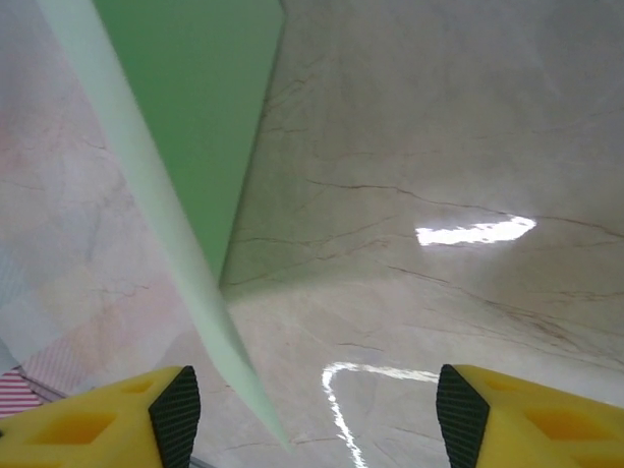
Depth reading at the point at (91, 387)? 0.386 metres
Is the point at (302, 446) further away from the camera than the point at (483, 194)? Yes
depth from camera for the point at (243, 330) 0.173 metres
